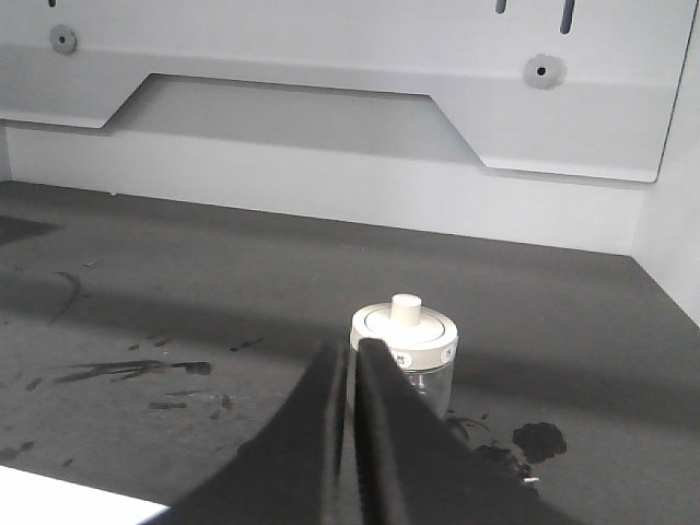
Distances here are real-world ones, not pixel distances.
Please determine how far apart the spot at pixel 196,441 and the spot at pixel 588,331 are. Roughly is fine.
around 0.45 m
Give the depth of the spot at pixel 95,431 relative to the camera. Roughly is fine.
around 0.40 m
Let me know how far beyond the spot at pixel 588,331 the spot at pixel 605,178 sits along the viewing direction. Roughly is fine.
around 0.25 m
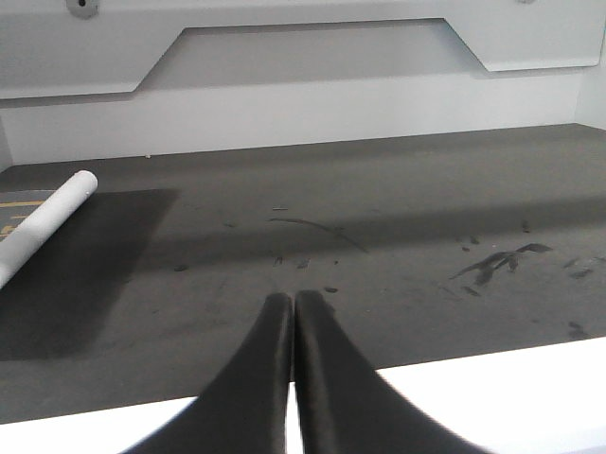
Please determine how far apart the spot at pixel 64,288 and the spot at pixel 527,296 are. Roughly is fine.
around 0.43 m
Give the depth of the spot at pixel 227,409 relative to the camera. Roughly is fine.
around 0.07 m
Let me know how far beyond the spot at pixel 142,325 the spot at pixel 259,130 sits along the viewing direction. Roughly is fine.
around 0.58 m
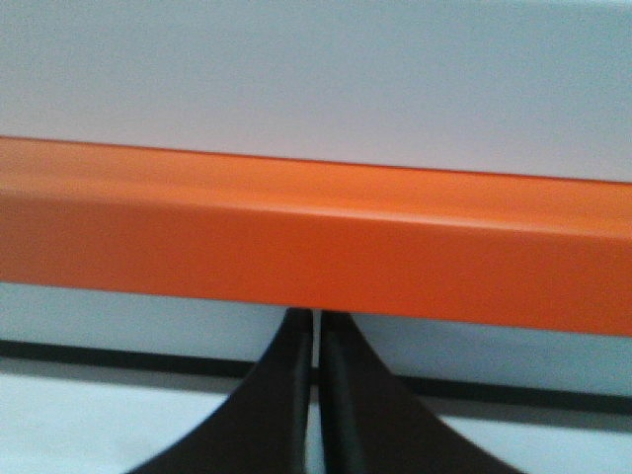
Please determine how far apart the spot at pixel 547,274 and the spot at pixel 250,140 are. Roughly is fine.
around 0.06 m
Give the depth of the spot at pixel 258,257 relative to the camera. Roughly is fine.
around 0.09 m
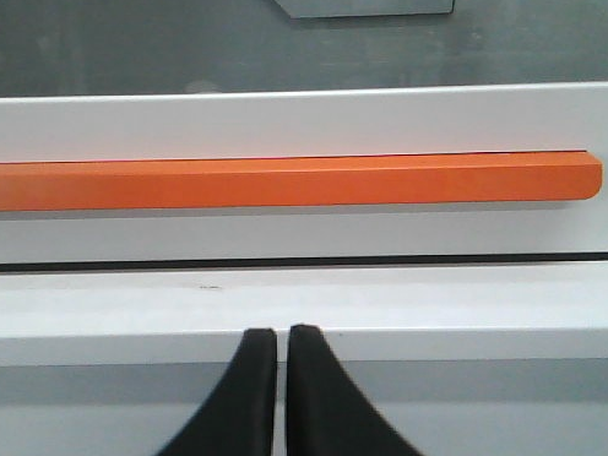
Please determine how far apart the spot at pixel 510,191 and the spot at pixel 150,156 are. Roughly is fine.
around 0.21 m
Give the depth of the spot at pixel 354,364 relative to the camera. Roughly is fine.
around 0.35 m
